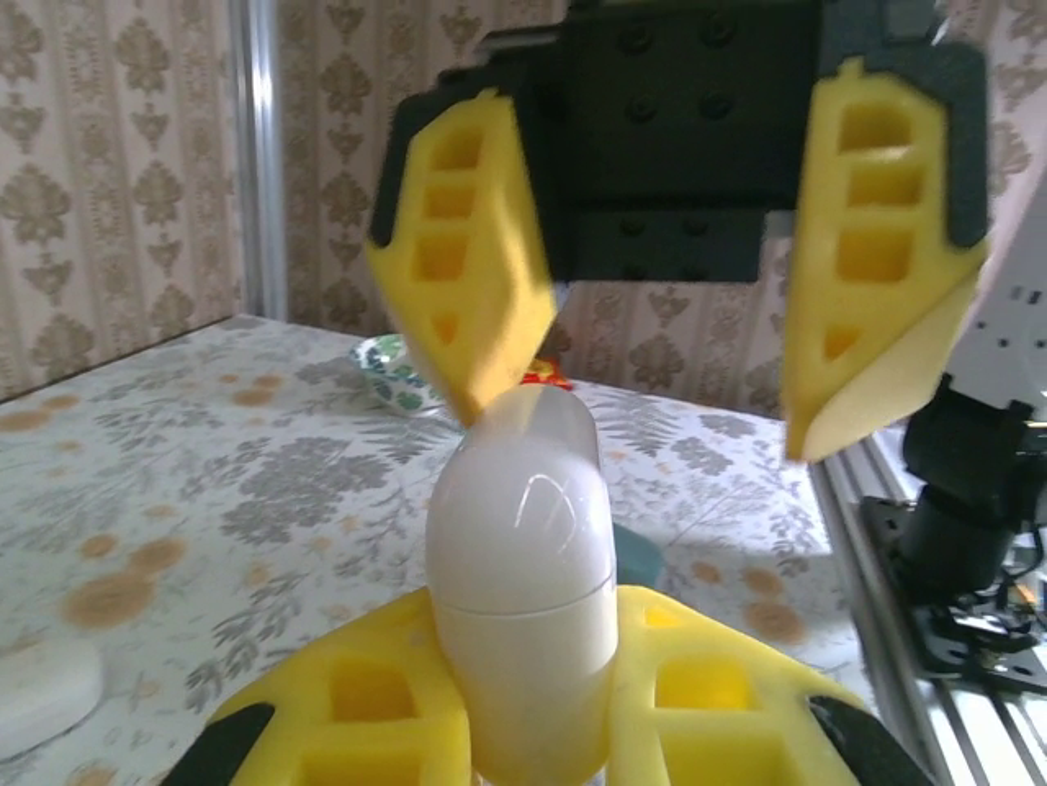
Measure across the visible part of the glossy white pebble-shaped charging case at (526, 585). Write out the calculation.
Physical size ~ 2.0 cm
Endpoints: (429, 588), (616, 583)
Size in the image = sqrt((616 - 429)**2 + (588 - 583)**2) = 187 px
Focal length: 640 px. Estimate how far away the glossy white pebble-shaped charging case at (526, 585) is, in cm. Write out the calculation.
Depth = focal length * physical size / size in the image = 640 * 2.0 / 187 = 6.8 cm
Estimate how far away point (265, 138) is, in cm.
79.6
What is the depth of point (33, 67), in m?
0.545
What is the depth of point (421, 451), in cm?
56.2
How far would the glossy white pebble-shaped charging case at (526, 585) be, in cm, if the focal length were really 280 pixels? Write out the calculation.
Depth = focal length * physical size / size in the image = 280 * 2.0 / 187 = 3.0 cm
